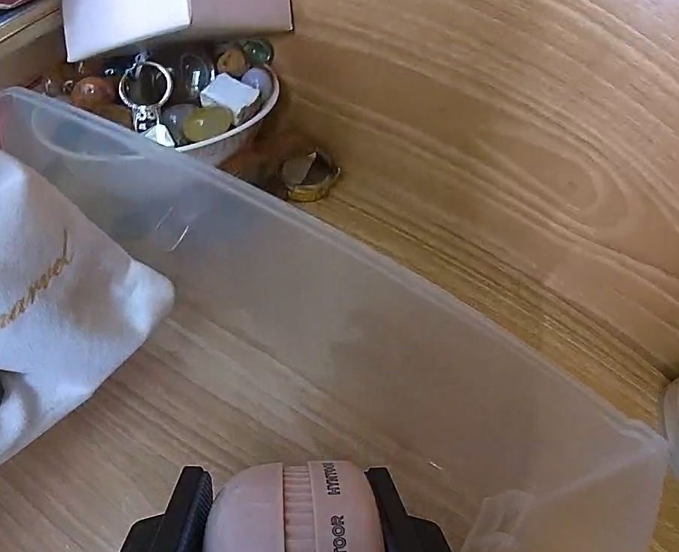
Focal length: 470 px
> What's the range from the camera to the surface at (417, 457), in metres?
0.157
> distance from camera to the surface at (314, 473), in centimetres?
9.3
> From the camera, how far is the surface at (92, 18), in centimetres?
14.6
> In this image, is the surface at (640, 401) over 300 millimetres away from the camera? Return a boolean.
false
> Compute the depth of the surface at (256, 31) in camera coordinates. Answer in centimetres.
17.8
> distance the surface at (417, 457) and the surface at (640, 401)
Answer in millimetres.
139
